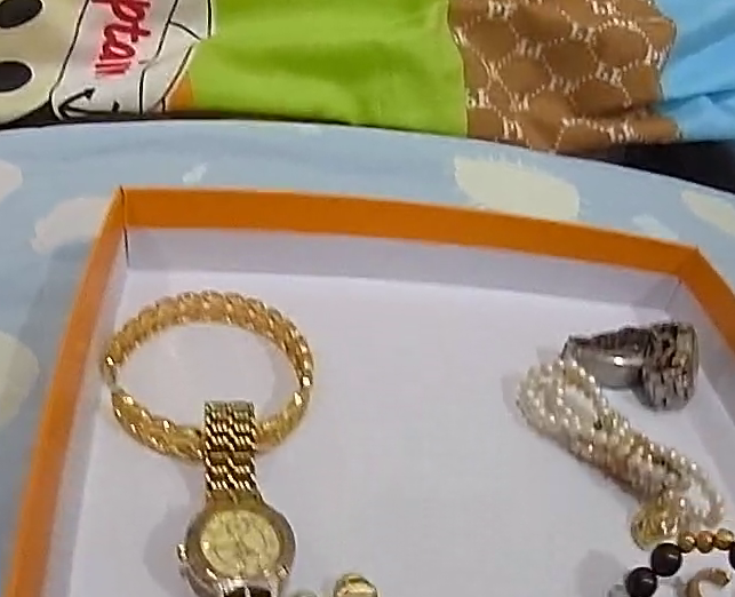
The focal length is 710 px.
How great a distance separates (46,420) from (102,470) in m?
0.032

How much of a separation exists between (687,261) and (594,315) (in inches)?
1.74

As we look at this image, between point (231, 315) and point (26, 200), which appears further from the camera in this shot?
point (26, 200)

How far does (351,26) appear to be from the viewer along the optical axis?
366 millimetres

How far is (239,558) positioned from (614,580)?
9.3cm

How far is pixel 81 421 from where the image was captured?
15.5 cm

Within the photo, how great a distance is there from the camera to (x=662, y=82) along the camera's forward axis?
0.404m

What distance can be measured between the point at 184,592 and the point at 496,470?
0.087m

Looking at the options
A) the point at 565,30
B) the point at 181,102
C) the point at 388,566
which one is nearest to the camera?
the point at 388,566

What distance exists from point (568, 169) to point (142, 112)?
0.219 meters

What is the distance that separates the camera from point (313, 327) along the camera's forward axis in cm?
21.4

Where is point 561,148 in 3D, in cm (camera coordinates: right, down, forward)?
(11.5, -9.5, 41.0)

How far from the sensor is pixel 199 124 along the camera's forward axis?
330mm

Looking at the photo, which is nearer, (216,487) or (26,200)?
(216,487)

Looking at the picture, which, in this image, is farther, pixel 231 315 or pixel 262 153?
pixel 262 153

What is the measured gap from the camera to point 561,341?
233 millimetres

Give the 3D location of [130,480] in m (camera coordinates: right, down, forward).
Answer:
(-0.057, 0.042, 0.157)

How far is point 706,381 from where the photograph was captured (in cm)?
23.1

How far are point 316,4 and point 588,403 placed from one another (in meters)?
0.277

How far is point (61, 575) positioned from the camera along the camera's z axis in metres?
0.127

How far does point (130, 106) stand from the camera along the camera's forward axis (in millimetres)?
331

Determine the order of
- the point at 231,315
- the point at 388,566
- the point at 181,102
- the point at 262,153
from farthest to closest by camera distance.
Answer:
the point at 181,102, the point at 262,153, the point at 231,315, the point at 388,566

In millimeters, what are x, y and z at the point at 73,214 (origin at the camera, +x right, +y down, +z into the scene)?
(-108, -36, 247)
